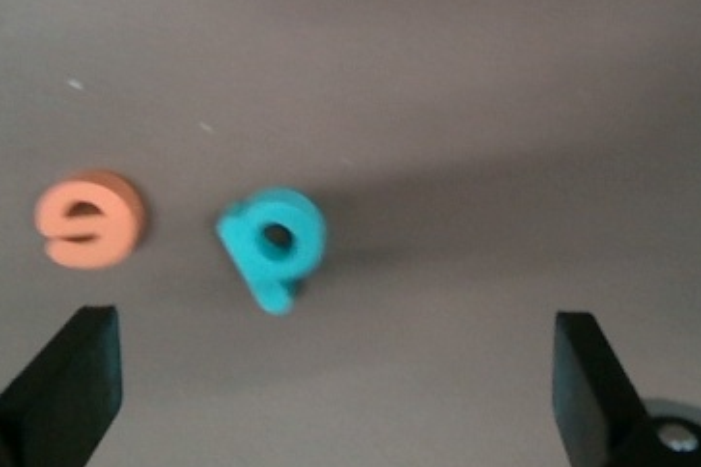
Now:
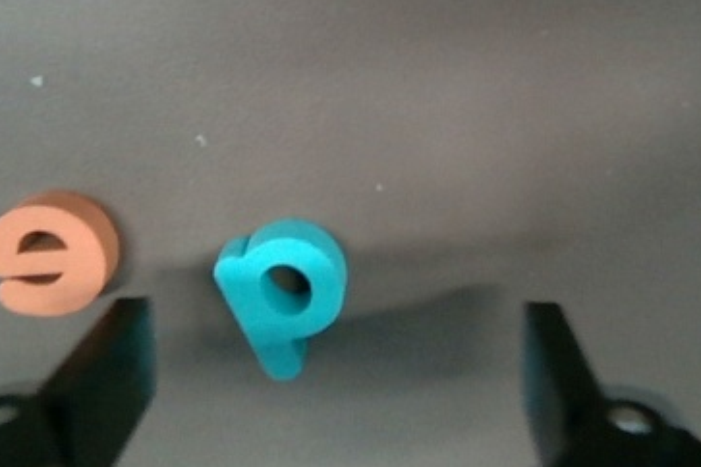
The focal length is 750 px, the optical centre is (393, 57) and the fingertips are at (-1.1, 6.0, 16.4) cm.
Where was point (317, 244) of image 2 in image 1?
[300, 206]
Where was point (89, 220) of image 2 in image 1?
[119, 192]
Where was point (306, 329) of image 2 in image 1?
[292, 272]
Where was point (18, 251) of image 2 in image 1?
[62, 217]
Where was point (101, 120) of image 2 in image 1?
[126, 112]
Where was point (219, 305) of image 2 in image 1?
[222, 254]
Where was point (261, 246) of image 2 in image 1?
[254, 209]
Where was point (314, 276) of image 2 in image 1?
[298, 231]
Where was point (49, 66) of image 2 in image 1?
[83, 69]
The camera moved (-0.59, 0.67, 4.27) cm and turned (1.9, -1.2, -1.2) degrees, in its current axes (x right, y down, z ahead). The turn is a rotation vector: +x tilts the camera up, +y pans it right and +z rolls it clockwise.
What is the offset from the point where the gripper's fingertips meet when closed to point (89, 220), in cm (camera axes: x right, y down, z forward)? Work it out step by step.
Match in image 1: (119, 192)
Lens distortion: small
With the camera's turn undone = (119, 192) rotated by (-1.9, 1.2, 1.2) degrees = (132, 211)
Parallax in x = 132 - 89 = 43 px
Pixels from centre = 132 - 393 = -261 px
Depth = (focal length * move right - pixels from centre * move ahead) / parallax = (750 * (-0.59) - (-261) * 4.27) / 43 = (-442.5 - (-1114.47)) / 43 = 671.97 / 43 = 15.6 cm
Right of the camera = (x - centre x) * depth / focal length = (89 - 393) * 15.6 / 750 = -6.3 cm
Down from the camera = (y - centre y) * depth / focal length = (220 - 57) * 15.6 / 750 = 3.4 cm
Offset = (right, down, depth) - fingertips = (-6.3, 3.4, 15.6) - (-1.1, 6.0, 16.4) = (-5.2, -2.6, -0.8) cm
Between the fingers? no
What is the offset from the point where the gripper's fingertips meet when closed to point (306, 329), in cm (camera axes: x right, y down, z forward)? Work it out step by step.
Match in image 1: (292, 272)
Lens distortion: small
With the camera's turn undone = (292, 272) rotated by (-1.9, 1.2, 1.2) degrees = (302, 297)
Parallax in y = 297 - 329 = -32 px
Pixels from centre = 297 - 57 = 240 px
Depth = (focal length * move down - pixels from centre * move ahead) / parallax = (750 * 0.67 - 240 * 4.27) / (-32) = (502.5 - 1024.8) / (-32) = -522.3 / (-32) = 16.3 cm
Right of the camera = (x - centre x) * depth / focal length = (306 - 393) * 16.3 / 750 = -1.9 cm
Down from the camera = (y - centre y) * depth / focal length = (329 - 57) * 16.3 / 750 = 5.9 cm
Offset = (right, down, depth) - fingertips = (-1.9, 5.9, 16.3) - (-1.1, 6.0, 16.4) = (-0.8, -0.1, -0.1) cm
Between the fingers? yes
